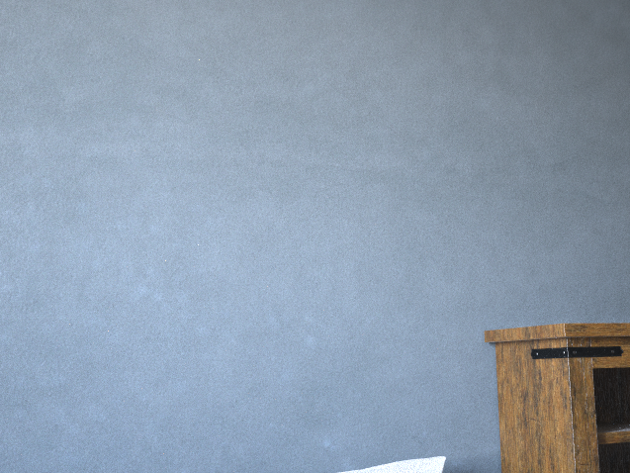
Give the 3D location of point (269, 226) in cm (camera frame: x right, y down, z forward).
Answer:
(-14, -3, 275)

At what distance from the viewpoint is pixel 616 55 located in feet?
11.0

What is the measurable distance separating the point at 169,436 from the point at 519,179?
4.88ft

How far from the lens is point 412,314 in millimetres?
2879

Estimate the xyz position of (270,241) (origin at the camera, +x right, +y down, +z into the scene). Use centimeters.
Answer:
(-14, 2, 274)

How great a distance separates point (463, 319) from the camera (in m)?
2.94

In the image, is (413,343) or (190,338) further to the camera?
(413,343)

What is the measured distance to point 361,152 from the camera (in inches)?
114

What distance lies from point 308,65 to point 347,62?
144 mm

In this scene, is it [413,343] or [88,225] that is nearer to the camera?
[88,225]

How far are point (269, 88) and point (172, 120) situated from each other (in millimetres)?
334

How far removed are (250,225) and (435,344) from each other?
2.40 feet

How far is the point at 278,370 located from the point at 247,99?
851mm

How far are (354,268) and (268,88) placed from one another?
640mm

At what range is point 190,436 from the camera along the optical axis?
2.58m

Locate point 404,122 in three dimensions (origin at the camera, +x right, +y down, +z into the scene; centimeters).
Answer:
(30, -39, 297)

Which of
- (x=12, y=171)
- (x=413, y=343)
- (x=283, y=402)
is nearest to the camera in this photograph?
(x=12, y=171)

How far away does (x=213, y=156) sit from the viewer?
107 inches

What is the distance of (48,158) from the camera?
2552 millimetres

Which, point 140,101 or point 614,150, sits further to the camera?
point 614,150

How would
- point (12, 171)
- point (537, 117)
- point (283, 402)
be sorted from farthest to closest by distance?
point (537, 117), point (283, 402), point (12, 171)

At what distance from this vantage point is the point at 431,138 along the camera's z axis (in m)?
3.00

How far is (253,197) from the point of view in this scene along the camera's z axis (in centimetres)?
275
